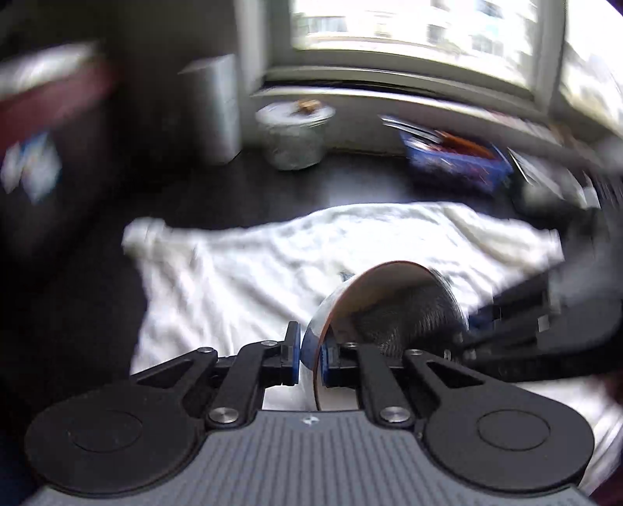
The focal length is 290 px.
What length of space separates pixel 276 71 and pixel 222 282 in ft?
1.382

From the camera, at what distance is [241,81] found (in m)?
0.434

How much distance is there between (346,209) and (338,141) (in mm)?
201

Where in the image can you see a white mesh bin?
[292, 136]

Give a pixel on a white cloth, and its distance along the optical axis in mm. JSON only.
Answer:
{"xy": [241, 273], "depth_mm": 279}

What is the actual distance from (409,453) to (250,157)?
0.493 metres

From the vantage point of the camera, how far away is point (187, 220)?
35.0cm

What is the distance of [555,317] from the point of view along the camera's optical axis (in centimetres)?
9.8

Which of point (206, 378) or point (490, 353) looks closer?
point (206, 378)

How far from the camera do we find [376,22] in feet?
1.339

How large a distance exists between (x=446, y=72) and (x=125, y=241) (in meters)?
0.595

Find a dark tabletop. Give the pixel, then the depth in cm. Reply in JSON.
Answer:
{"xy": [195, 195], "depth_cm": 39.1}

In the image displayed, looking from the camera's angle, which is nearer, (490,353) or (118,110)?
(490,353)

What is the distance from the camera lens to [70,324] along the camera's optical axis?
0.229 m

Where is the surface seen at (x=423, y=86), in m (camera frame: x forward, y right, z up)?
(0.423, 0.202, 0.307)

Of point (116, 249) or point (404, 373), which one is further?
point (116, 249)

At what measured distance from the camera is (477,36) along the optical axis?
1.219 ft

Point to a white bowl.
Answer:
[351,295]

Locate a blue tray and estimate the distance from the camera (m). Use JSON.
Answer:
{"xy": [456, 159], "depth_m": 0.355}

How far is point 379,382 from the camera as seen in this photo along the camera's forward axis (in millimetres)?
73

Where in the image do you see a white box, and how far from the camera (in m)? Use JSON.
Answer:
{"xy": [217, 109], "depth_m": 0.414}

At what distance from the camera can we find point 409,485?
3.9 cm

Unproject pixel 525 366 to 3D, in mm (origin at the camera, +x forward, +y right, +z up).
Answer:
(93, 92, -46)
